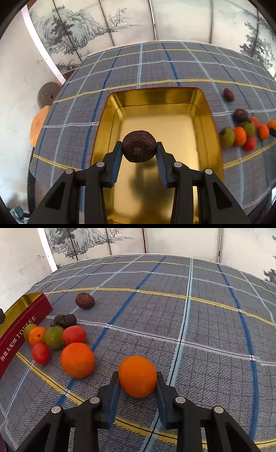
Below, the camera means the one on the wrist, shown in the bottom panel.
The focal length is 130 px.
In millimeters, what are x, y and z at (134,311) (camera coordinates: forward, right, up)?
(207, -5, 45)

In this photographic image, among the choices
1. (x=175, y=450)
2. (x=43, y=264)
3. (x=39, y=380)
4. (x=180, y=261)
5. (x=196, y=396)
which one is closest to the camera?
(x=175, y=450)

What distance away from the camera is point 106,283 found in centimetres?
29.8

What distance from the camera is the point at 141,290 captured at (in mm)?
253

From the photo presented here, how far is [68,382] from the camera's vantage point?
0.442 ft

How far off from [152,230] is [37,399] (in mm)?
968

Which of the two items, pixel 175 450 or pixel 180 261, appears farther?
pixel 180 261

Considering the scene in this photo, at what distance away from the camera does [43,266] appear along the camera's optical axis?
127.5 cm

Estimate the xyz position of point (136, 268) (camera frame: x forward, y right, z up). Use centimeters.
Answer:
(35.3, -0.5, 21.6)

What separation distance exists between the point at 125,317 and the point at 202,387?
0.478 feet

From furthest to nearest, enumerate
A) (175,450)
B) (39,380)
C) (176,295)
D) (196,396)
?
(176,295) → (39,380) → (196,396) → (175,450)

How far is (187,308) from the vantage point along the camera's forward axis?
201 mm

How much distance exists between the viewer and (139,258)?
1.445ft

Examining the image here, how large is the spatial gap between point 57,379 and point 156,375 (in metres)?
0.125

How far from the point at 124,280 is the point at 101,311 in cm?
12.7

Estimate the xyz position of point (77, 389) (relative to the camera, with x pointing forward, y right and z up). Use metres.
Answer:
(0.130, -0.069, -0.055)

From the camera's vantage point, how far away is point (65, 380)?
137 millimetres

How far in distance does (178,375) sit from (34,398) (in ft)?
0.607

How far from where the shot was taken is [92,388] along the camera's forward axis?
0.422ft

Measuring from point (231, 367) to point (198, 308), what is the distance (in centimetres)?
11.3

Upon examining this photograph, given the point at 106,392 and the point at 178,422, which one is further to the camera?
the point at 106,392

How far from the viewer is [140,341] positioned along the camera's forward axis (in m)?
0.166

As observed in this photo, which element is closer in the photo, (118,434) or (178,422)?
(178,422)
